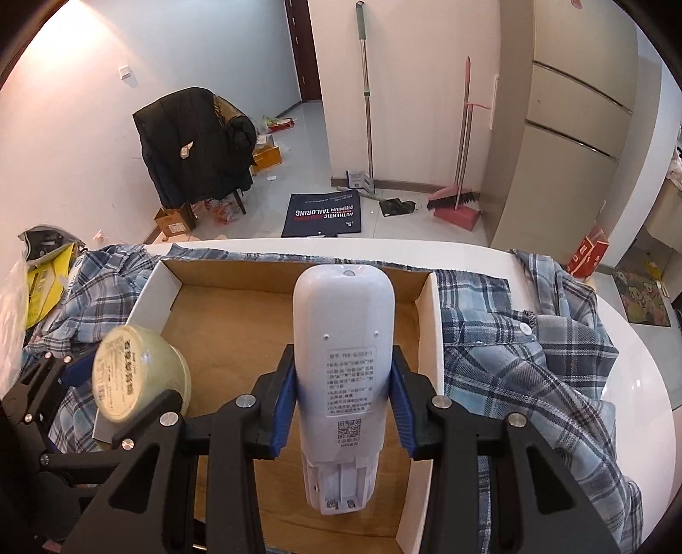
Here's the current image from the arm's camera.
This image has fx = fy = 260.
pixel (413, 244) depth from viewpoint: 25.5 centimeters
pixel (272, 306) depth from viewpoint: 21.3 centimeters
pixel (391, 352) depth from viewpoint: 11.2 centimeters
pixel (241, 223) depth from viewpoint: 152.7 centimeters
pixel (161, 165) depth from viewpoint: 103.4 centimeters
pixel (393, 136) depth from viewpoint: 126.1 centimeters
